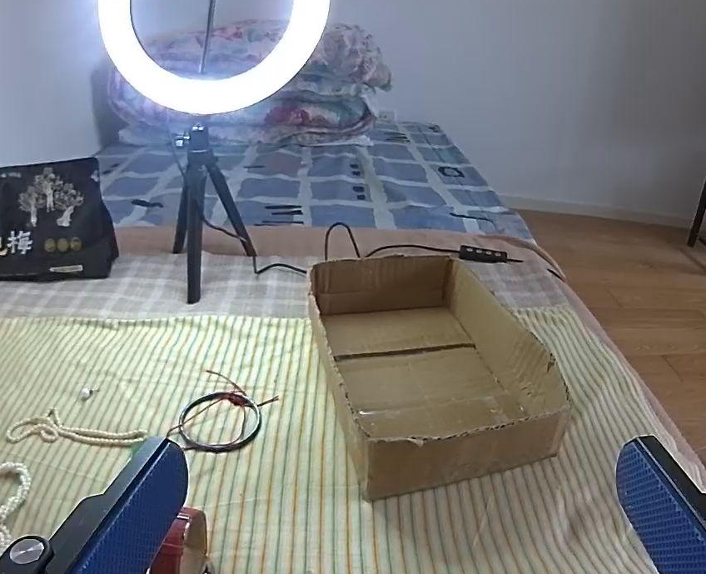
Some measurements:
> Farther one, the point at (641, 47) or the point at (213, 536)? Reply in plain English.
Of the pair the point at (641, 47) and the point at (213, 536), the one farther out is the point at (641, 47).
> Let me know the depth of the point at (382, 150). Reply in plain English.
Seen from the camera, the point at (382, 150) lies at a depth of 1.34 metres.
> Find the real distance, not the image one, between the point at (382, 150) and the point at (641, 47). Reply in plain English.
The point at (641, 47) lies at a distance from the point at (382, 150) of about 1.19 metres.
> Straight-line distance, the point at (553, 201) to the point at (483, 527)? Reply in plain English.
Between the point at (553, 201) and the point at (483, 527), the distance is 1.82 metres.
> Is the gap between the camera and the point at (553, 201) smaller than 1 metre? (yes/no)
no
